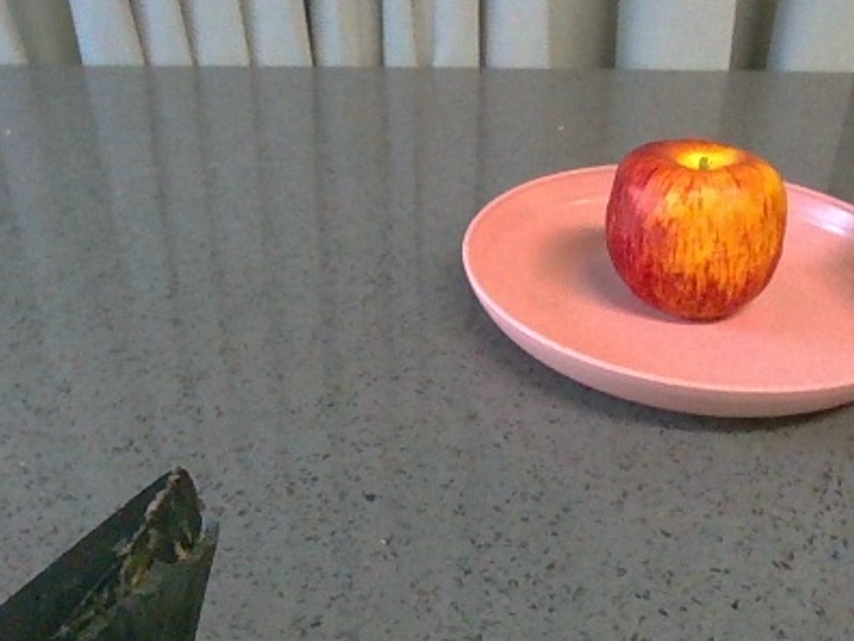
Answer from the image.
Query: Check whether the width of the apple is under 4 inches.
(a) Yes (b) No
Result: a
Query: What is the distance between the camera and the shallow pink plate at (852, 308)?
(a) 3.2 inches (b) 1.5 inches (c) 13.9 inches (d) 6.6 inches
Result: c
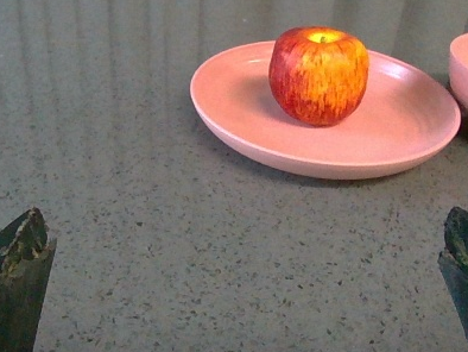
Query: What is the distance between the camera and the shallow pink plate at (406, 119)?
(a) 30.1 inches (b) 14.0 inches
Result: b
